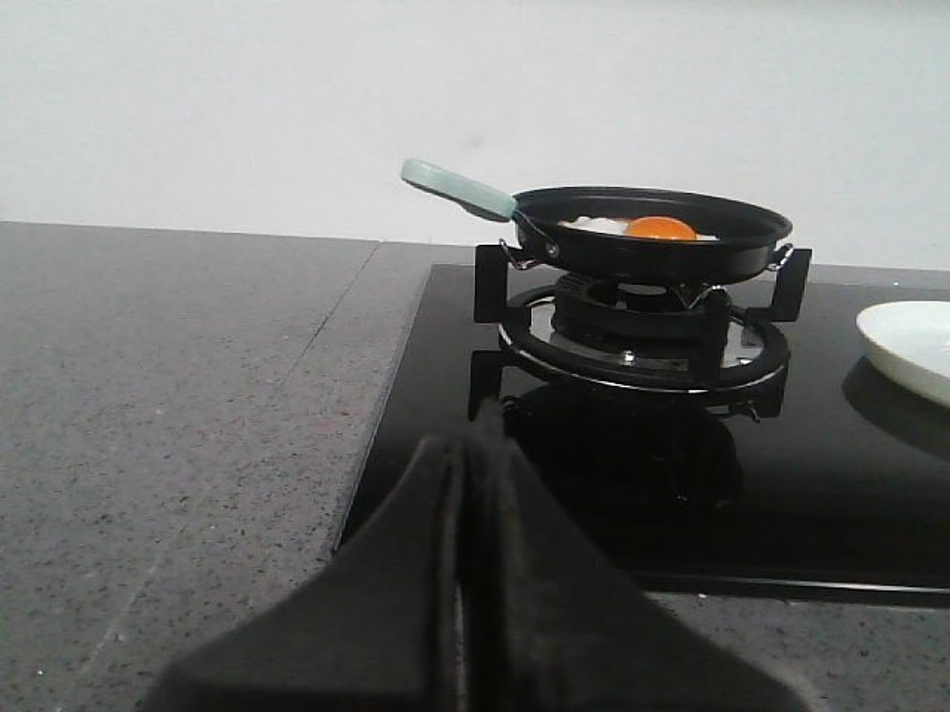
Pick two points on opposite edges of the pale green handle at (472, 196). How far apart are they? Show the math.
Actual size: about 6.2 cm
Opposite edges: (401, 168), (513, 213)
Size in the image = sqrt((513 - 401)^2 + (213 - 168)^2) = 121 px
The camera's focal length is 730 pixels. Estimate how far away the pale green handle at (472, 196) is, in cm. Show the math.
Depth = focal length * actual size / size in the image = 730 * 6.2 / 121 = 37.4 cm
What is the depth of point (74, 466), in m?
0.31
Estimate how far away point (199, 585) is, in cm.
24.5
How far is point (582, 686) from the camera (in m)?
0.06
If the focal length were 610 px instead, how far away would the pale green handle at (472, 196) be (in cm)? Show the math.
Depth = focal length * actual size / size in the image = 610 * 6.2 / 121 = 31.3 cm
